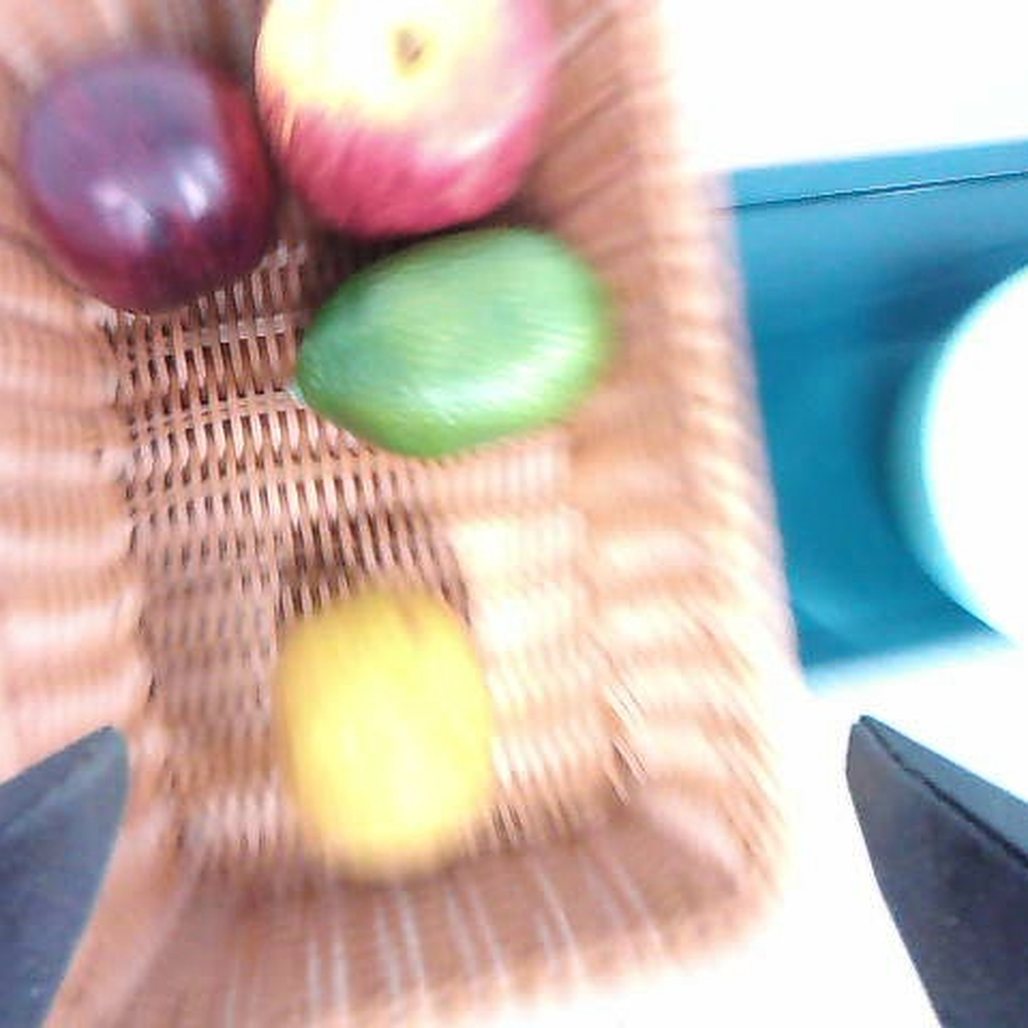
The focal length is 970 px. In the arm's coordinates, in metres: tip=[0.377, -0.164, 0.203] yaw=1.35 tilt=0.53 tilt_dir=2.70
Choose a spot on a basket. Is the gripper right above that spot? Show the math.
Basket: at (557, 718)
Going straight down, the gripper lands at: (435, 711)
Gap right in the picture ≈ 0.040 m
Gap up in the picture ≈ -0.004 m
Picture right, in the arm's axes = (cos(yaw), sin(yaw)) = (cos(1.35), sin(1.35)) = (0.219, 0.976)
Picture up, in the arm's axes = (-sin(yaw), cos(yaw)) = (-0.976, 0.219)
Move = gap right × picture right + gap up × picture up = 0.040 × (0.219, 0.976) + (-0.004) × (-0.976, 0.219) = (0.013, 0.038) m
Target = tip + move = (0.377, -0.164) + (0.013, 0.038) = (0.390, -0.126) m
Length of the move = √(0.013² + 0.038²) = 0.040 m
Lined up (within 0.02 m)? 0.040 ≥ 0.02, so no
